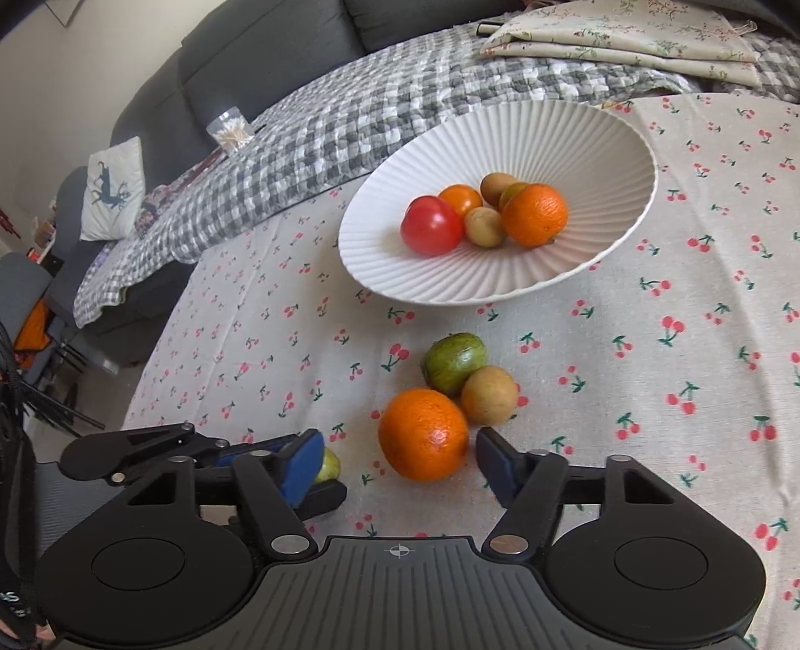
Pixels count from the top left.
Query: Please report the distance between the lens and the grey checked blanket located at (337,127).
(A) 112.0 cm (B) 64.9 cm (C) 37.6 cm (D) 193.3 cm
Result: C
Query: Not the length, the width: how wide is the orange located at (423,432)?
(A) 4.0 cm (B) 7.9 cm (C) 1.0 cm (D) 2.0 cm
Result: A
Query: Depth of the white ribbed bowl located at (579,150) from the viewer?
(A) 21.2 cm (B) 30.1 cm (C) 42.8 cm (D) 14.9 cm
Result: A
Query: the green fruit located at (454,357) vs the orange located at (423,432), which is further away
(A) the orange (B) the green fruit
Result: B
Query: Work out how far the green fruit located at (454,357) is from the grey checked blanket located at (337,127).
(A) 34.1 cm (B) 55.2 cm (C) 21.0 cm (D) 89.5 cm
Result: A
